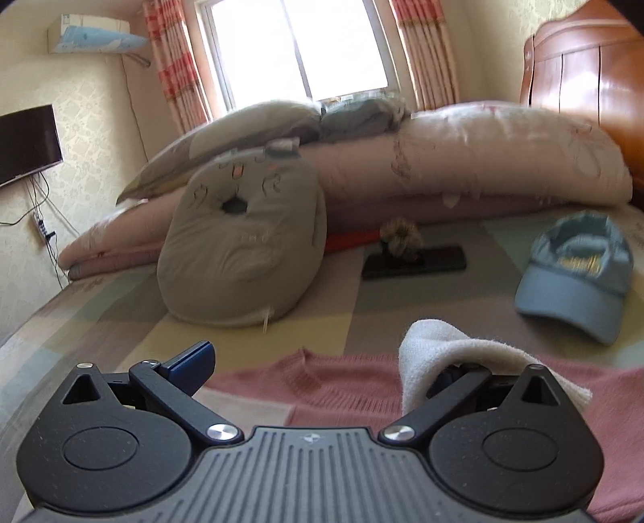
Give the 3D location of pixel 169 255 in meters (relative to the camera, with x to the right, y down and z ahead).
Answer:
(-0.249, -0.037, 0.487)

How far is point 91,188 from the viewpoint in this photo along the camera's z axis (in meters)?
1.615

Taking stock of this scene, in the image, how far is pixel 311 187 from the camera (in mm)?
454

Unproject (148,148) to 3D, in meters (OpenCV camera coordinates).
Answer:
(-1.395, -1.100, 2.128)

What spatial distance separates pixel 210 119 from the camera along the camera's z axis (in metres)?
2.049

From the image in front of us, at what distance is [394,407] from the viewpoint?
22.9cm

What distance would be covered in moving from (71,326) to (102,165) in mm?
1726

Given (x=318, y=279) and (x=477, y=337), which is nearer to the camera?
(x=477, y=337)

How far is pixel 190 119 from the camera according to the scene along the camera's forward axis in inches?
80.77

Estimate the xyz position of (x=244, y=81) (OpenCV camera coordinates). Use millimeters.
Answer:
(-552, -1620, 2068)

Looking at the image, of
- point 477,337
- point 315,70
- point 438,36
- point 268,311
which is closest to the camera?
point 477,337

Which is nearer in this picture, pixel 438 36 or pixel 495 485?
pixel 495 485

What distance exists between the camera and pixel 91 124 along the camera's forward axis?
1.553 m

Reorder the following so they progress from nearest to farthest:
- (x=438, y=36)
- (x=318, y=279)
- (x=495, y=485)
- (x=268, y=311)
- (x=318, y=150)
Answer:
(x=495, y=485)
(x=268, y=311)
(x=318, y=279)
(x=318, y=150)
(x=438, y=36)

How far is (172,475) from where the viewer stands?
0.041 metres

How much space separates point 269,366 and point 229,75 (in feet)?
8.492

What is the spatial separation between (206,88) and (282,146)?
2.143 meters

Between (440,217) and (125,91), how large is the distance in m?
2.681

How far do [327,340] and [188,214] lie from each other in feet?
1.171

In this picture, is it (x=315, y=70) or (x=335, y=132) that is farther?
(x=315, y=70)

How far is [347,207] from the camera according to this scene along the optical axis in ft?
1.810

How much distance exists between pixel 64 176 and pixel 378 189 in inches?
78.62

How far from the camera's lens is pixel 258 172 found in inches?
19.28
